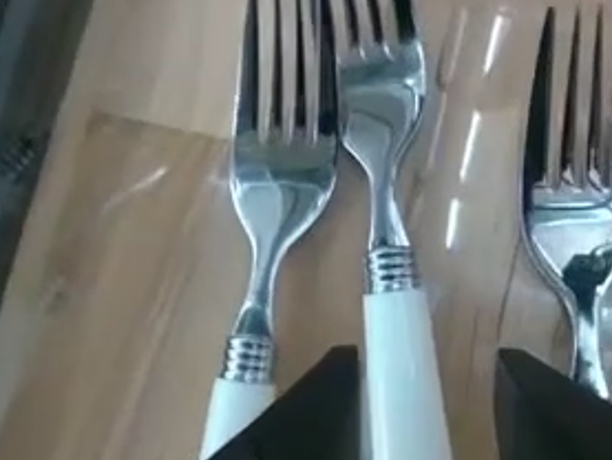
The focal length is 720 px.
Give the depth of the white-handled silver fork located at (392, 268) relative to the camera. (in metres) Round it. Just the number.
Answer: 0.15
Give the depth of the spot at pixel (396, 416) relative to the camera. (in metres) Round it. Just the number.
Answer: 0.13
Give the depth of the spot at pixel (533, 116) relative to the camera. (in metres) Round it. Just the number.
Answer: 0.16
